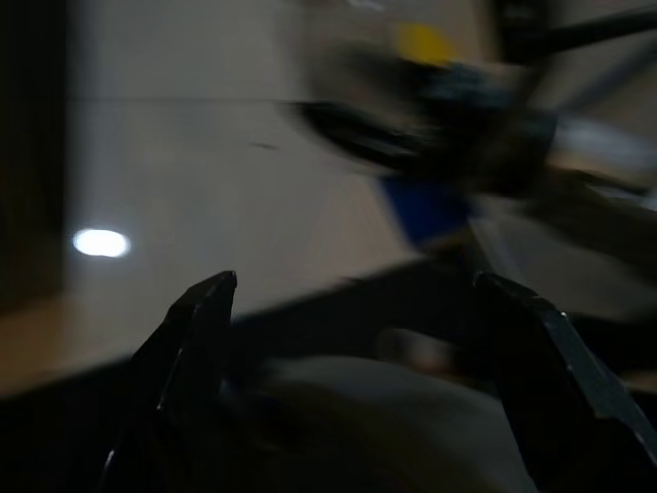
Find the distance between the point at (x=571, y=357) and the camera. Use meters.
roughly 0.075 m
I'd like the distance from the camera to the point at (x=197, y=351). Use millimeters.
roughly 81 mm
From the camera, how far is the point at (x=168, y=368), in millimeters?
roughly 71 mm
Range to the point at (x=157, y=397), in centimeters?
roughly 6.7 cm
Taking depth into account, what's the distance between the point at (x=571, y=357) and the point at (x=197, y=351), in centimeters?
roughly 6.9 cm
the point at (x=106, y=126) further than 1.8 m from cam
no
